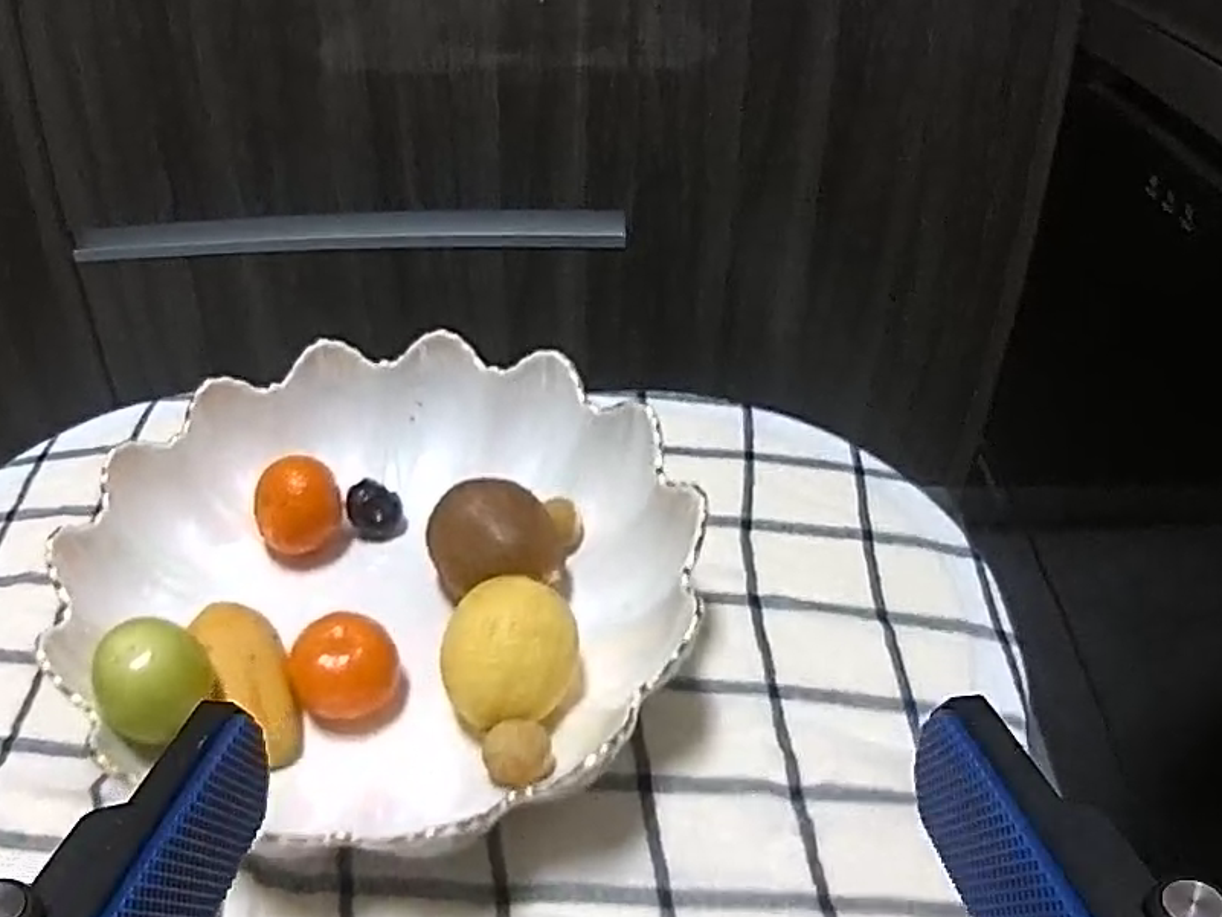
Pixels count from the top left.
With the white scalloped bowl at (426,421) as the reference, is the lemon at (511,662) down or up on screen?
Down.

quick depth q: does the green apple at (147,662) need to go farther from the cam or closer to the cam to get to the white scalloped bowl at (426,421)?
Farther.

To get to the white scalloped bowl at (426,421), does the green apple at (147,662) need to travel up or down in the frame?
Up.

Which way along the image's horizontal axis does the green apple at (147,662) need to go to meet the lemon at (511,662)? Reply with left or right.
Right.

In relation to the green apple at (147,662), is the white scalloped bowl at (426,421) right or left in the image?
Right.

Is the lemon at (511,662) broader than 4 centimetres?
Yes.

